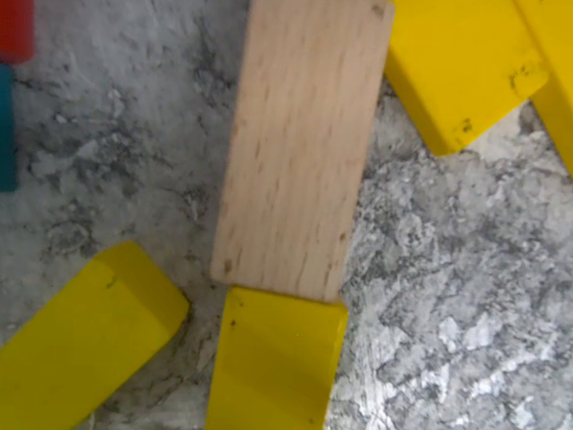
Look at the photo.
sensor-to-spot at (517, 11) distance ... 102 millimeters
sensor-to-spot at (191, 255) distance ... 118 millimeters
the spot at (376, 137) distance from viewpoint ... 117 millimeters
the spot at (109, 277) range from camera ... 93 millimeters
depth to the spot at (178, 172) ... 116 millimeters
